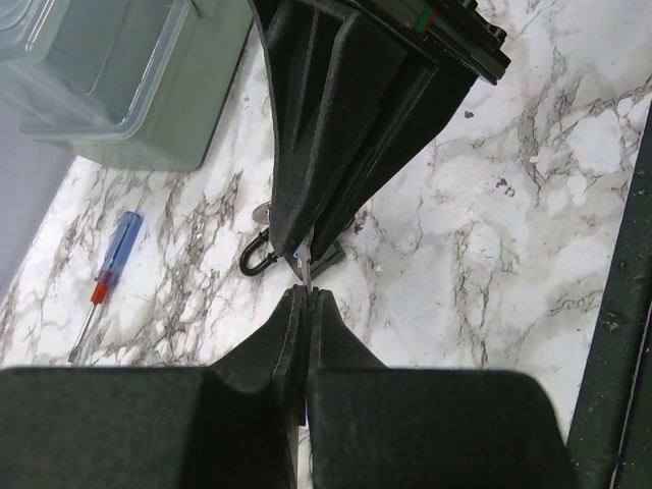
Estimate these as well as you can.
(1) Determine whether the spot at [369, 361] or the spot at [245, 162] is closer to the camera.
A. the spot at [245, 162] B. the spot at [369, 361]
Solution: B. the spot at [369, 361]
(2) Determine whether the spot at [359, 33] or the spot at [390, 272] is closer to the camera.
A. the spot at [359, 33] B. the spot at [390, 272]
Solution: A. the spot at [359, 33]
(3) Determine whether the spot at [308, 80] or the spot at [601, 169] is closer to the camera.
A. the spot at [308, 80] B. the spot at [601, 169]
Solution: A. the spot at [308, 80]
